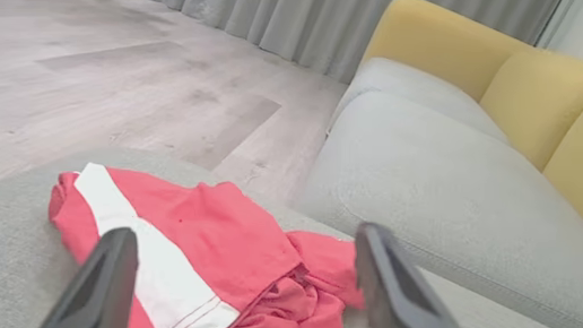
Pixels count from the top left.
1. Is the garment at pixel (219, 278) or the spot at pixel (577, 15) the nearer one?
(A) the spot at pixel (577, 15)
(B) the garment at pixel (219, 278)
(B)
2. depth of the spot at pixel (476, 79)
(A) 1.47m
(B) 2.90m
(B)
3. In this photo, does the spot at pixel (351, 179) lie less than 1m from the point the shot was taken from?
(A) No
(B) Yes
(B)
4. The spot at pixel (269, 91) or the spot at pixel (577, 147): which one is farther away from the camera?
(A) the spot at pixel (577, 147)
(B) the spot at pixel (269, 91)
(B)
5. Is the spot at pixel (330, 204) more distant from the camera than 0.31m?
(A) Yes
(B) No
(A)
